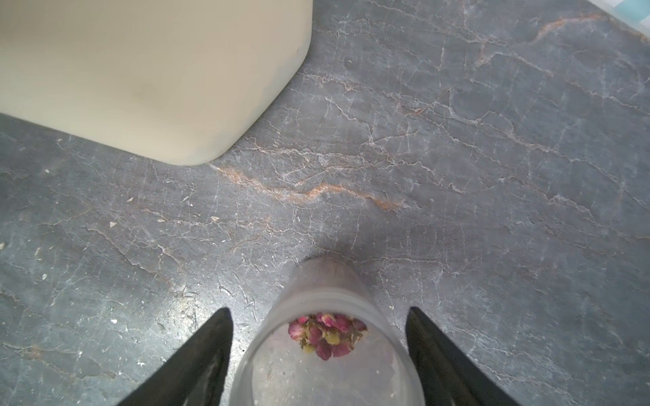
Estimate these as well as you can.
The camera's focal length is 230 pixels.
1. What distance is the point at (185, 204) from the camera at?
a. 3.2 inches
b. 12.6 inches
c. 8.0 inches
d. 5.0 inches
c
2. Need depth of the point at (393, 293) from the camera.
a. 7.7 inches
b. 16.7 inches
a
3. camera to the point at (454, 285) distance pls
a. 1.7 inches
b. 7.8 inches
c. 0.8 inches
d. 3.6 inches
b
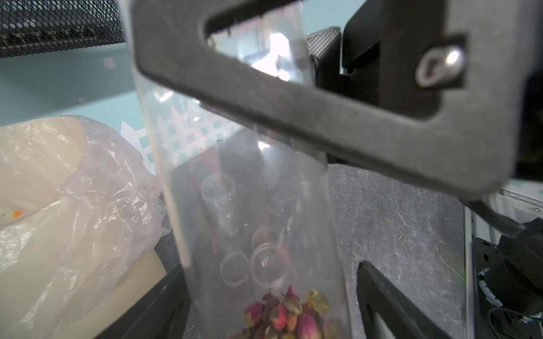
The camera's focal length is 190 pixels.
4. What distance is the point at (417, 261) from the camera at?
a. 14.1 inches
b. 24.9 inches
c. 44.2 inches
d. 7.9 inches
a
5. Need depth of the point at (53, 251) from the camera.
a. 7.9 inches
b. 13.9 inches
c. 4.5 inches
c
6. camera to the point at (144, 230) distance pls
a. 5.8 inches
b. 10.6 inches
a
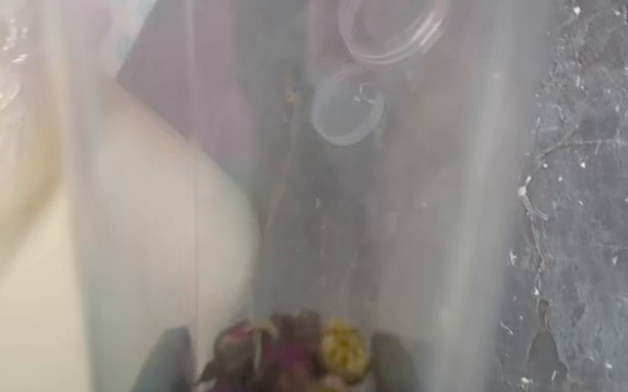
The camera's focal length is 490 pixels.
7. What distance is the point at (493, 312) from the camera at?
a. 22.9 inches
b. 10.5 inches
b
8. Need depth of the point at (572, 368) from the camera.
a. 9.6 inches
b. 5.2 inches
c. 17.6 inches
a
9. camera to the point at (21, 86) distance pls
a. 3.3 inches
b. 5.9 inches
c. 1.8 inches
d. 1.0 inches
b
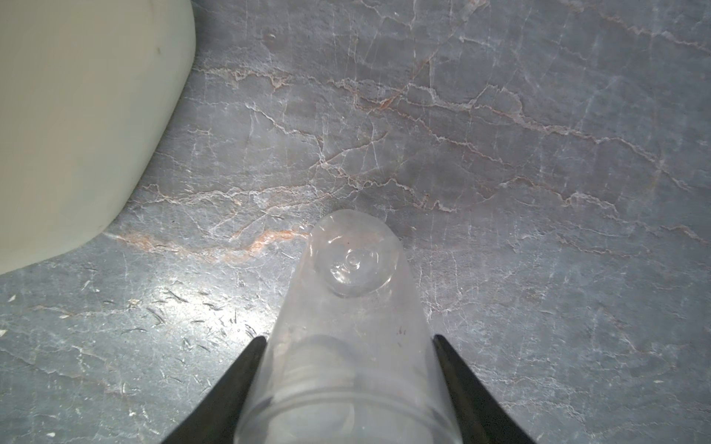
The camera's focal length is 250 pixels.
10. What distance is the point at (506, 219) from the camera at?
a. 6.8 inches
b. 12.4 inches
a
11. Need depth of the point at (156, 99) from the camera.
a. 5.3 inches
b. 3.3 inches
a
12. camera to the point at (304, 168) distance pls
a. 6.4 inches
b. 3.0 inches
a
